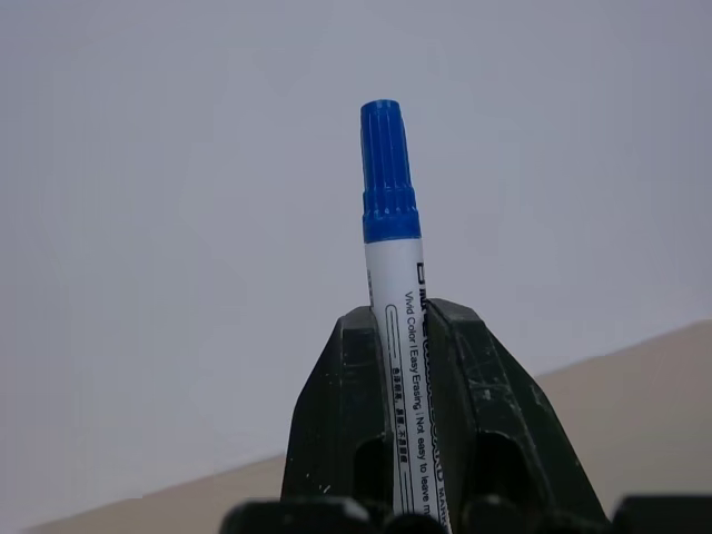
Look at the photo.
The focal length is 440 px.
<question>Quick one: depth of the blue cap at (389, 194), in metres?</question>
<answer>It's roughly 0.095 m from the lens.</answer>
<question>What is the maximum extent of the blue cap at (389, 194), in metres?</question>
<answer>I'd guess 0.032 m.</answer>
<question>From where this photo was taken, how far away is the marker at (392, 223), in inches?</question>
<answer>That's 3.7 in.</answer>
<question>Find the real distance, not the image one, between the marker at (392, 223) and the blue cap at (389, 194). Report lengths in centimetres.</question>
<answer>roughly 0.6 cm</answer>
